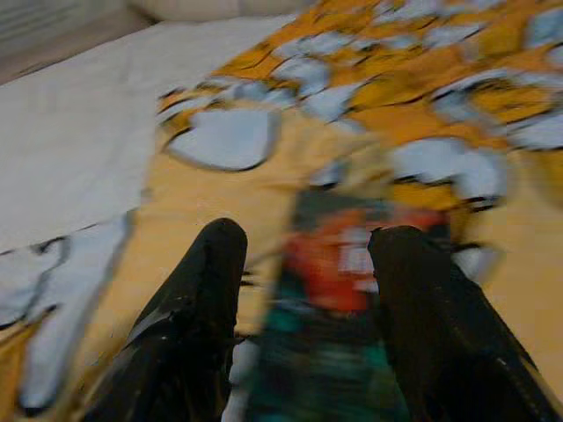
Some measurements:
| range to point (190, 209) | 326 mm. |
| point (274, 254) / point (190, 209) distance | 93 mm. |
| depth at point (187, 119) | 445 mm. |
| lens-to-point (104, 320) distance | 245 mm. |
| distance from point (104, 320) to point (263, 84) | 458 mm. |
